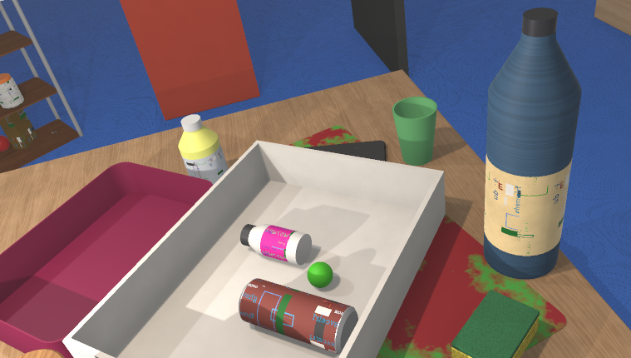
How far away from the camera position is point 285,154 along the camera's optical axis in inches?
33.29

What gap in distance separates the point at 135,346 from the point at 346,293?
265 mm

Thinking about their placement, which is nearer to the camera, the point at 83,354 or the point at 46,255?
the point at 83,354

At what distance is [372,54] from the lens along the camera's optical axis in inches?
103.15

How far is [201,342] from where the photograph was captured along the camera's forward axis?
661 mm

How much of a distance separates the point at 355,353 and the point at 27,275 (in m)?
0.52

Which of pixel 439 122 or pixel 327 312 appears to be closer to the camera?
pixel 327 312

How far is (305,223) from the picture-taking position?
0.80 m

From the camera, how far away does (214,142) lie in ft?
2.79

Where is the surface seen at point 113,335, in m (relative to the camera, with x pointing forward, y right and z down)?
(0.659, -0.241, 0.187)

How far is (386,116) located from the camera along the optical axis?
3.302ft

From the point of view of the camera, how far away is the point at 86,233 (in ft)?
2.85

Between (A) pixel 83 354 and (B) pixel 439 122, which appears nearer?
(A) pixel 83 354

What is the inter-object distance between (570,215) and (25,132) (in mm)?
2180

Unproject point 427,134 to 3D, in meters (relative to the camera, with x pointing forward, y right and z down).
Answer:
(0.835, 0.170, -0.067)

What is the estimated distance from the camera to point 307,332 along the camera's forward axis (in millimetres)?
602

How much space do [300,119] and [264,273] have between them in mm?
394
